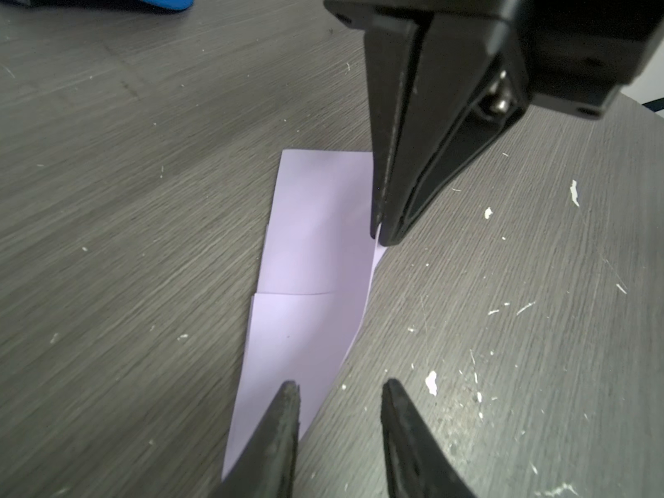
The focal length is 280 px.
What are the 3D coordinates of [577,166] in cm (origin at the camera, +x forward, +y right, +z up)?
(27.6, 25.2, 7.9)

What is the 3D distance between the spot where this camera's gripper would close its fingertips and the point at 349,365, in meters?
0.055

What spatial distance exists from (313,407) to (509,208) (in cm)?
20.9

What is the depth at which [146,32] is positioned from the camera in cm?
23.7

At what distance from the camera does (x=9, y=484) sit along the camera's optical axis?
0.355ft

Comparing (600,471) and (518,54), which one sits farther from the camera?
(600,471)

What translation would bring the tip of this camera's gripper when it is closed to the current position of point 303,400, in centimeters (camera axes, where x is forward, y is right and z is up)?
(4.2, -1.5, -2.1)

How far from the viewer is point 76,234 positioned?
5.97 inches

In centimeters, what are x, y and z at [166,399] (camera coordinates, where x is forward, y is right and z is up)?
(12.8, -7.3, -6.2)

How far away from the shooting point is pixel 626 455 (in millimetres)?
156

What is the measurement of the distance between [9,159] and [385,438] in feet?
0.784

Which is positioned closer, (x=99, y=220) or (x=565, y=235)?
(x=99, y=220)

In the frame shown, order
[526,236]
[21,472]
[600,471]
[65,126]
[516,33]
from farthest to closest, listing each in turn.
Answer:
1. [526,236]
2. [65,126]
3. [600,471]
4. [21,472]
5. [516,33]

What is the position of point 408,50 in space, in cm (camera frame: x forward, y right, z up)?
(8.4, 2.4, 5.8)

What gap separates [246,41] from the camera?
0.261m

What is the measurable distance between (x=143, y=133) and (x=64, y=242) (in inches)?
3.26

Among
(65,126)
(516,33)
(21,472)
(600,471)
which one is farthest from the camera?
(65,126)

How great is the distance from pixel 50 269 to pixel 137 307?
1.83 inches

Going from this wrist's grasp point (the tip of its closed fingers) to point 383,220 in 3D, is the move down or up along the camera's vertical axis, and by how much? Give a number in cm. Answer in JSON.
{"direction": "up", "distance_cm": 5.9}

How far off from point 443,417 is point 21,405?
0.187m

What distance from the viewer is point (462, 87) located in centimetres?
7.7

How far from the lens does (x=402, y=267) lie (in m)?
0.183

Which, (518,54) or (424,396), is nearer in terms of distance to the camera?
(518,54)

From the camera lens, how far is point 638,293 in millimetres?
213

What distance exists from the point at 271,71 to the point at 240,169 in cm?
11.3

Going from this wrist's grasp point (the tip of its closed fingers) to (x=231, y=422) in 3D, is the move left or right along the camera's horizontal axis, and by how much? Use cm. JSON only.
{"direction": "left", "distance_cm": 4.6}

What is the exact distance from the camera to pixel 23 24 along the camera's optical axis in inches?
8.34
